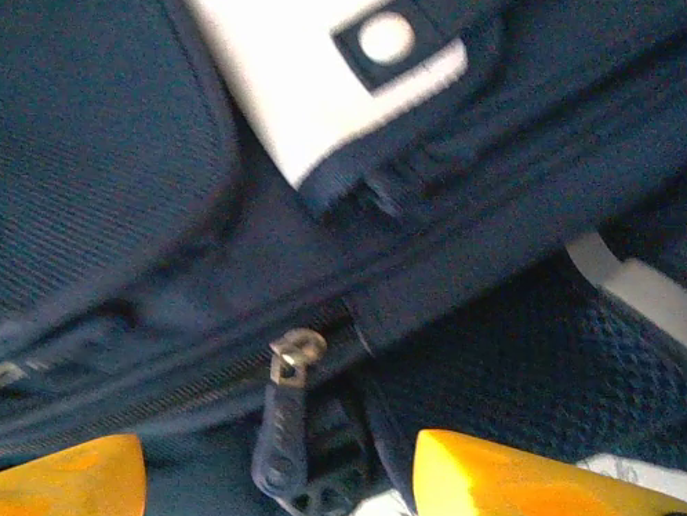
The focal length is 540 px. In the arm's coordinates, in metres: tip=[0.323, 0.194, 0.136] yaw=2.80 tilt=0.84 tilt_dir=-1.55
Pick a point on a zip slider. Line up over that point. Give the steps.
Zip slider: at (279, 468)
Spot straight below the gripper: (355, 451)
Gap right in the image ~ -0.019 m
Gap up in the image ~ -0.004 m
Image right, in the arm's axes = (cos(yaw), sin(yaw)) = (cos(2.80), sin(2.80)) = (-0.942, 0.335)
Image up, in the arm's axes = (-sin(yaw), cos(yaw)) = (-0.335, -0.942)
Move = gap right * image right + gap up * image up = -0.019 * (-0.942, 0.335) + (-0.004) * (-0.335, -0.942) = (0.019, -0.003) m
New position = tip + move = (0.323, 0.194) + (0.019, -0.003) = (0.342, 0.191) m
Length of the move = sqrt(0.019**2 + (-0.003)**2) = 0.019 m
Lined up to begin with (within 0.02 m)? 0.019 < 0.02, so yes
